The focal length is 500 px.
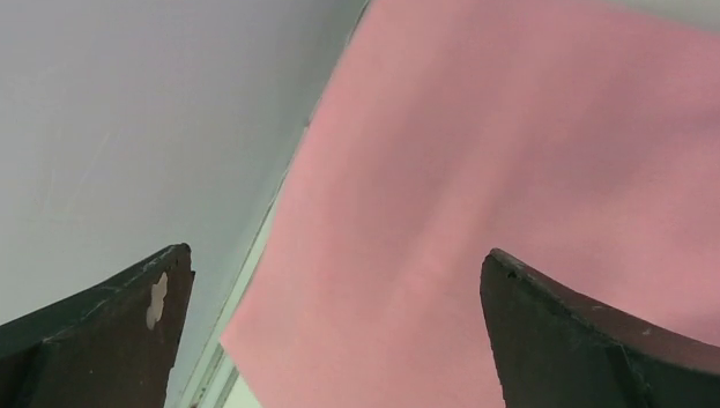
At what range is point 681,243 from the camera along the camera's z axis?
0.599ft

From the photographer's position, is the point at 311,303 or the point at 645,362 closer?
the point at 645,362

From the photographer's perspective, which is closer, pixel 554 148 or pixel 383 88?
pixel 554 148

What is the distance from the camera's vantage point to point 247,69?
261 mm

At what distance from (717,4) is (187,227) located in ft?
0.874

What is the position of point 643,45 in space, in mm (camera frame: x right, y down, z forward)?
(109, -61, 196)

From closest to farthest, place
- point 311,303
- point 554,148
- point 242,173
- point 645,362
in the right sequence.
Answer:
1. point 645,362
2. point 554,148
3. point 311,303
4. point 242,173

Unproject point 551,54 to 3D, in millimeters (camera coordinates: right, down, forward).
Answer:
(80, -62, 211)

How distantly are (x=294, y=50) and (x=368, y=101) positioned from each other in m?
0.059

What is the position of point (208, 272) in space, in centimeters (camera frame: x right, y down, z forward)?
(-9.7, 4.3, 31.3)

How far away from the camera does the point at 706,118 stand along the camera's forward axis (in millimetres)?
184

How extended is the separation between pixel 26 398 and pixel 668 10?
230 mm

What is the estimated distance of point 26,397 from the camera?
6.9cm

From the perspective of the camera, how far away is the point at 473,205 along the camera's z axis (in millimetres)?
221

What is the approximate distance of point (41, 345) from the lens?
0.246 feet

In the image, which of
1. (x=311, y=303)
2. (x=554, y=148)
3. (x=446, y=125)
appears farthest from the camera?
(x=311, y=303)

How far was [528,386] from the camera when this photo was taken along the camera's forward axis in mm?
114

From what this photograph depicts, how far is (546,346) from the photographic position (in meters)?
0.104

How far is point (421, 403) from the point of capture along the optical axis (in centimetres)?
22.4

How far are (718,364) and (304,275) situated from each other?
8.16 inches

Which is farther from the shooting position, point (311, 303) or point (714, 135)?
point (311, 303)

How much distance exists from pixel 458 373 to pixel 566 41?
14.6cm

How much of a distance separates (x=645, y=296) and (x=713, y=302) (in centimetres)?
2.0
